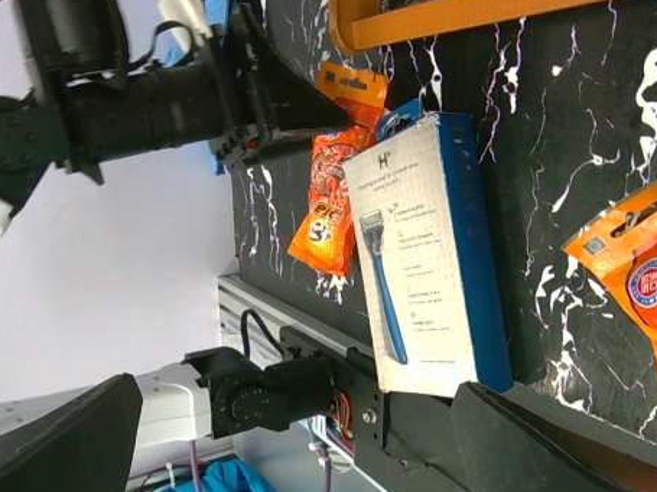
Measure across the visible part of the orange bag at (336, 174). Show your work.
Actual size ≈ 17.6 cm
Edges: (320, 269), (355, 69)
Size in the image = sqrt((355 - 320)^2 + (269 - 69)^2) = 203 px
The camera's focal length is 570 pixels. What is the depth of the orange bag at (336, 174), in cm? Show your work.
Distance from the camera = focal length * actual size / size in the image = 570 * 17.6 / 203 = 49.4 cm
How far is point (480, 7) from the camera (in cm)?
32.4
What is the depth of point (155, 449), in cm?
86.5
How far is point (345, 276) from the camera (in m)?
0.528
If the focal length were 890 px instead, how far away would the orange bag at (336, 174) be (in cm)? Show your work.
Distance from the camera = focal length * actual size / size in the image = 890 * 17.6 / 203 = 77.2 cm
